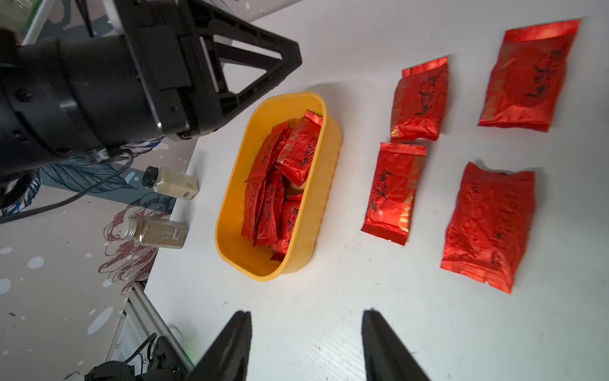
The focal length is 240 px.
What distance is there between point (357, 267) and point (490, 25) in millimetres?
307

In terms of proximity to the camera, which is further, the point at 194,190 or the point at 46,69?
the point at 194,190

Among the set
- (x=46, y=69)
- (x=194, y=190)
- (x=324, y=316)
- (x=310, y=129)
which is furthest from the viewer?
(x=194, y=190)

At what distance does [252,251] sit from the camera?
1.280 feet

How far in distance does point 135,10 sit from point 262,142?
315mm

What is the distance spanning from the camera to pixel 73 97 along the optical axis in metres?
0.118

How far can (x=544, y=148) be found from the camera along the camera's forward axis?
0.732 feet

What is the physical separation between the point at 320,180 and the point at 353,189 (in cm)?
4.9

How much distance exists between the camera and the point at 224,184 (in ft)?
1.697

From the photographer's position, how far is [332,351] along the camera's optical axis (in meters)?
0.295

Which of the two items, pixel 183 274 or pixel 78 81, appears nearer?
pixel 78 81

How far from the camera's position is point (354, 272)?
0.991 ft

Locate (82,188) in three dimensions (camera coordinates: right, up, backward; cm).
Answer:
(-50.2, 0.5, -54.5)

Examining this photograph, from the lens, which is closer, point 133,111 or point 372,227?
point 133,111

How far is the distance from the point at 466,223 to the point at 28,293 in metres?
0.807

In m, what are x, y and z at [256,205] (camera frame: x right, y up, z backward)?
(-0.073, -0.020, -0.367)

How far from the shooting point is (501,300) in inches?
8.56

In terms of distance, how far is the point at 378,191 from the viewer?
0.293 metres

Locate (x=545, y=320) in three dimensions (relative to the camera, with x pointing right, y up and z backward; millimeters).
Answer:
(194, -98, -199)

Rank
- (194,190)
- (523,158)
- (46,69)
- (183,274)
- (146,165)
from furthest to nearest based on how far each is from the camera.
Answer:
(146,165) → (194,190) → (183,274) → (523,158) → (46,69)

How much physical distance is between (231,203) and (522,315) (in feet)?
1.196

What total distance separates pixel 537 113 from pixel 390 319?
0.769 feet

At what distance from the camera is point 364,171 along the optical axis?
326 mm
